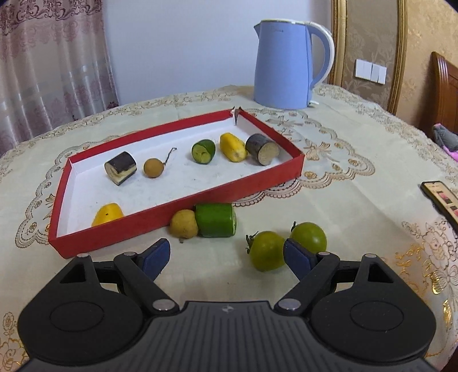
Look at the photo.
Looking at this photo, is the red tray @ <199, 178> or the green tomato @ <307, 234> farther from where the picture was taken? red tray
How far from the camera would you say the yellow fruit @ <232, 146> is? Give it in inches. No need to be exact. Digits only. 12
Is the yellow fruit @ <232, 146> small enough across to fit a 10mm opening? no
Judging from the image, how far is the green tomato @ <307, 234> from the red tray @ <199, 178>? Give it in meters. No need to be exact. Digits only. 0.16
